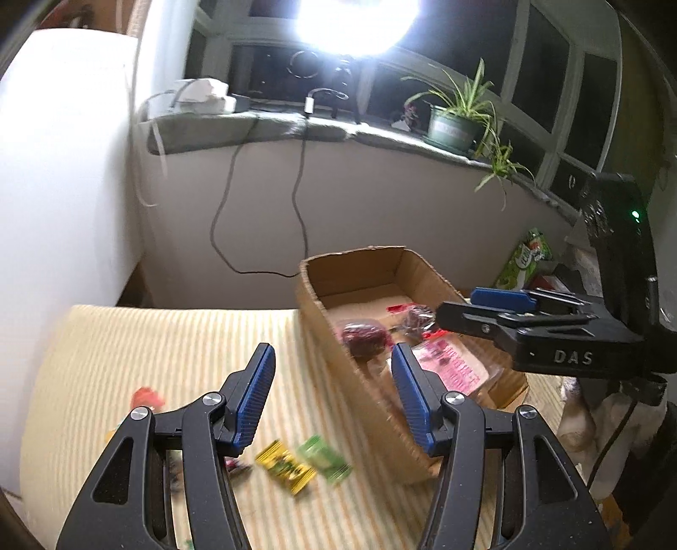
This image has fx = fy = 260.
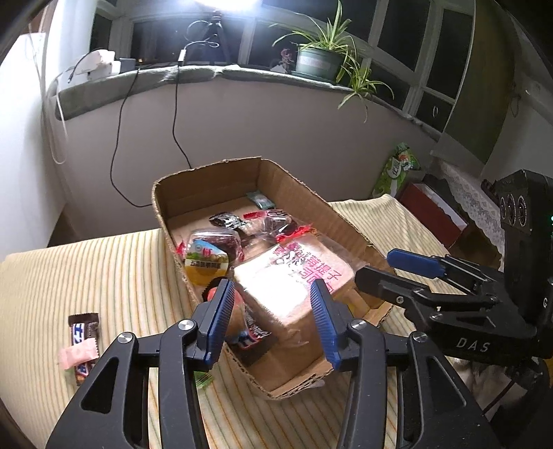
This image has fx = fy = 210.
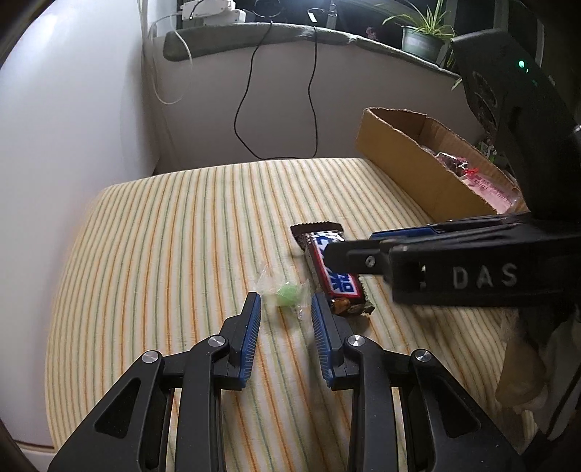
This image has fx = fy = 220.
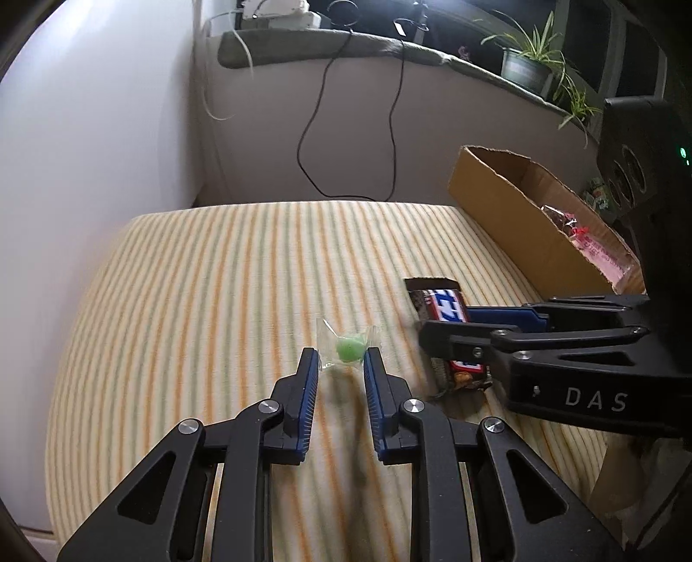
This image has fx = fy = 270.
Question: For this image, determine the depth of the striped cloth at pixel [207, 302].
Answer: 14.6 centimeters or so.

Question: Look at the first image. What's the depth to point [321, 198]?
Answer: Roughly 53.9 centimeters from the viewpoint.

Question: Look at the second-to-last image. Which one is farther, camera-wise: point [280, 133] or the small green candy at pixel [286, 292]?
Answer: The farther one is point [280, 133].

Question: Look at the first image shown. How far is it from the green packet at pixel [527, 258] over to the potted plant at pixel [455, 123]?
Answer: Somewhere around 53.5 centimeters.

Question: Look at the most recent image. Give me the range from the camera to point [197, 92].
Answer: Depth: 32.8 centimeters.

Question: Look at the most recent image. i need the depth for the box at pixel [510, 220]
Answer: Its depth is about 19.5 centimeters.

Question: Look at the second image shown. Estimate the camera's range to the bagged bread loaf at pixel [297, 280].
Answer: Estimated at 18.6 centimeters.

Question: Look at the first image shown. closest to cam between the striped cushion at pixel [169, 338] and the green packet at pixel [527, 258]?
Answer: The striped cushion is closer to the camera.

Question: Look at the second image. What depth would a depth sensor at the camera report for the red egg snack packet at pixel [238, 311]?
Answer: About 14.9 centimeters.

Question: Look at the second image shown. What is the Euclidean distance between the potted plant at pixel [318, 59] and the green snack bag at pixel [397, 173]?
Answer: Close to 53.7 centimeters.

